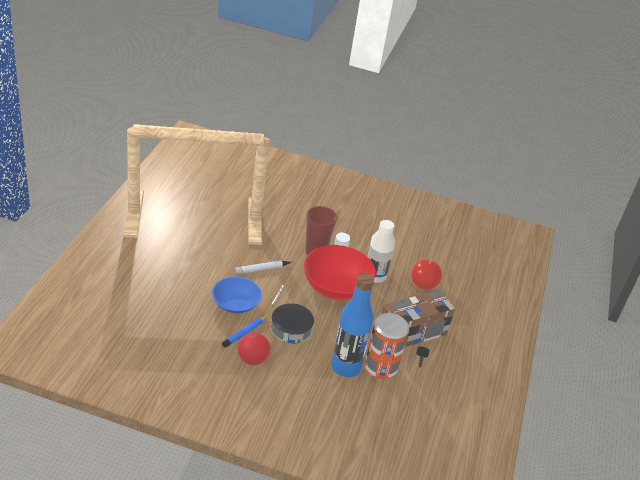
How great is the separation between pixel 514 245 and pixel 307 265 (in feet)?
1.737

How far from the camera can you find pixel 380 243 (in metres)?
1.847

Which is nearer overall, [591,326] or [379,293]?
[379,293]

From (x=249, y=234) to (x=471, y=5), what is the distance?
3.681m

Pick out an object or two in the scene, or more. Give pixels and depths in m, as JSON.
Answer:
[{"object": "box", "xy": [423, 316], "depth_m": 1.735}, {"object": "bottle", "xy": [382, 249], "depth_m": 1.851}]

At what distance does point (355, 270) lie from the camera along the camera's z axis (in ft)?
6.246

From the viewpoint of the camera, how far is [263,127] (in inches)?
153.79

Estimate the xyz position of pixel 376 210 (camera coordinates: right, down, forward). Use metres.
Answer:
(0.135, -0.071, 2.109)

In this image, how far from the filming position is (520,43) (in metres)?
4.902

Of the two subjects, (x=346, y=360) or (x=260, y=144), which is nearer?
(x=346, y=360)

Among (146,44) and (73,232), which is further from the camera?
(146,44)

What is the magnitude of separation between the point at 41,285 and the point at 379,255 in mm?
694

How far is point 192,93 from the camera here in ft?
13.276

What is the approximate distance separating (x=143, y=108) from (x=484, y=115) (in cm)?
160.9

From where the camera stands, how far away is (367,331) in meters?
1.622

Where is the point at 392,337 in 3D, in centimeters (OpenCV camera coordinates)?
(13.3, 17.9, 162.0)

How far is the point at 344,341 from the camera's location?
1.636 meters

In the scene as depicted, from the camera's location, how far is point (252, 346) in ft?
5.402
